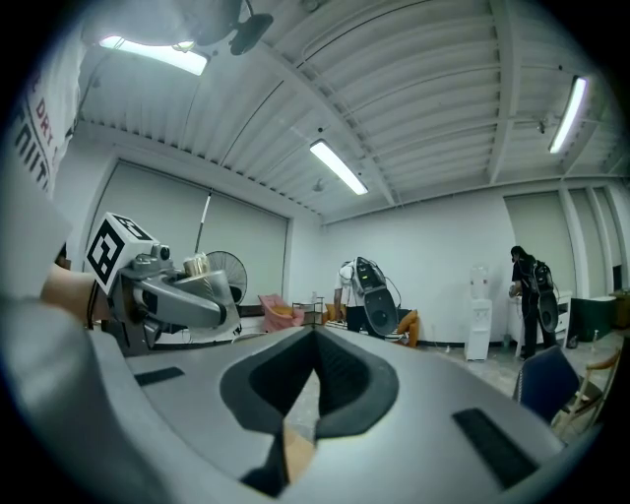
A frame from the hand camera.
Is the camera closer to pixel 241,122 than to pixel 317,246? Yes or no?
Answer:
yes
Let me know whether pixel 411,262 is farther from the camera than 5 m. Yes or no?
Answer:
no
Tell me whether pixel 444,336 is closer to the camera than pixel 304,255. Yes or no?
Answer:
yes
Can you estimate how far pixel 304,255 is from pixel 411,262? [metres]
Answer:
~2.22 m
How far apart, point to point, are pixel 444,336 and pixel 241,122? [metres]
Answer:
About 4.25 m, straight-line.
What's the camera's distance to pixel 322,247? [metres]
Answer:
Depth: 3.84 m.
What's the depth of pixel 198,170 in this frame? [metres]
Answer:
Pixel 198,170 sits about 1.76 m away.
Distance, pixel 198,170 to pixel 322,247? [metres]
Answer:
Best guess: 3.09 m.
